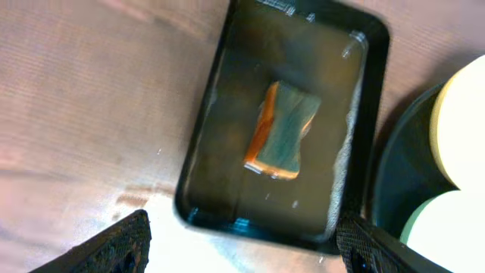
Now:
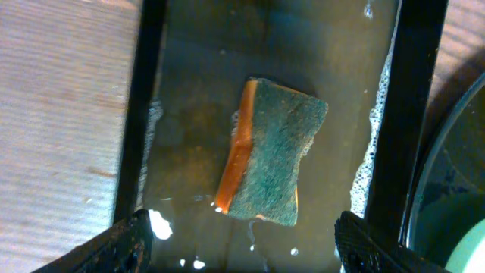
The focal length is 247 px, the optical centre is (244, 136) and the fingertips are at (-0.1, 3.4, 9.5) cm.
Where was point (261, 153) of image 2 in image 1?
[277, 126]
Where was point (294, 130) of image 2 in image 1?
[299, 114]
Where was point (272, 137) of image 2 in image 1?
[285, 117]
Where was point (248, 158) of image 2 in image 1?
[269, 128]
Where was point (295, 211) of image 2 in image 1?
[297, 166]
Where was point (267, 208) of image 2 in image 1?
[280, 161]
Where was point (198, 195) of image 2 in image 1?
[233, 154]
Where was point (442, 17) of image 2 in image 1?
[385, 61]
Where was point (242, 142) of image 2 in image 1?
[266, 119]
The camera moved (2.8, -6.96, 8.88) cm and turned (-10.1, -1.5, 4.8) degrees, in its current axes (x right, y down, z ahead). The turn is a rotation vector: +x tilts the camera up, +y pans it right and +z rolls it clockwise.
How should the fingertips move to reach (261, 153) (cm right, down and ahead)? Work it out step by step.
Same point in image 1: (277, 126)
Lens distortion: small
Without the rotation = (277, 126) rotated by (10.1, 1.5, -4.8) degrees = (282, 78)
Shift in y = 78 - 153 = -75 px
Pixels from centre = 78 - 136 = -58 px
Depth = (focal length * move down - pixels from centre * move ahead) / shift = (247 * (-6.96) - (-58) * 8.88) / (-75) = (-1719.12 - (-515.04)) / (-75) = -1204.08 / (-75) = 16.1 cm
Right of the camera = (x - centre x) * depth / focal length = (261 - 244) * 16.1 / 247 = 1.1 cm
Down from the camera = (y - centre y) * depth / focal length = (153 - 136) * 16.1 / 247 = 1.1 cm
From the fingertips = (right, down, depth) - fingertips = (1.1, 1.1, 16.1) - (-0.1, 3.4, 9.5) = (1.2, -2.3, 6.6) cm
Between the fingers? no
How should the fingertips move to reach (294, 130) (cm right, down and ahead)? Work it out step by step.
Same point in image 1: (299, 114)
Lens distortion: small
Without the rotation = (299, 114) rotated by (10.1, 1.5, -4.8) degrees = (304, 64)
Shift in y = 64 - 130 = -66 px
Pixels from centre = 64 - 136 = -72 px
Depth = (focal length * move down - pixels from centre * move ahead) / shift = (247 * (-6.96) - (-72) * 8.88) / (-66) = (-1719.12 - (-639.36)) / (-66) = -1079.76 / (-66) = 16.4 cm
Right of the camera = (x - centre x) * depth / focal length = (294 - 244) * 16.4 / 247 = 3.3 cm
Down from the camera = (y - centre y) * depth / focal length = (130 - 136) * 16.4 / 247 = -0.4 cm
From the fingertips = (right, down, depth) - fingertips = (3.3, -0.4, 16.4) - (-0.1, 3.4, 9.5) = (3.4, -3.8, 6.9) cm
Between the fingers? no
